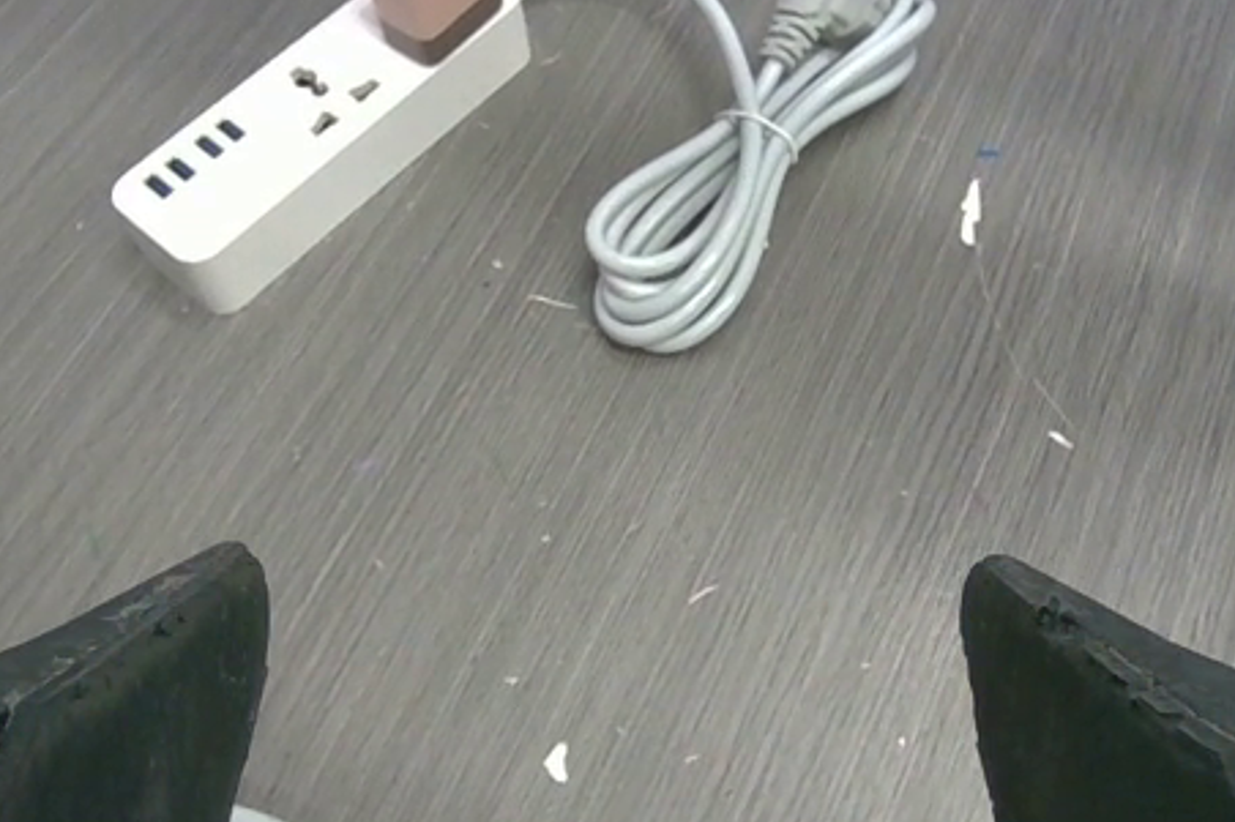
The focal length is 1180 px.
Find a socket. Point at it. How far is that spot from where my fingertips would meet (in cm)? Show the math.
Where the fingertips would meet: at (610, 575), depth: about 14.9 cm
Socket: at (266, 173), depth: about 38.9 cm
Forward = object depth - fingertip depth = 38.9 - 14.9 = 24.0 cm
Right of the fingertips: about -11.7 cm
Down from the fingertips: about -10.4 cm
Distance = sqrt(forward^2 + right^2 + down^2) = sqrt(24.0^2 + (-11.7)^2 + (-10.4)^2) = 28.7 cm
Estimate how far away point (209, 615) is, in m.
0.128
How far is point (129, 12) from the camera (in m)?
0.466
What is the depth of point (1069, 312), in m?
0.391
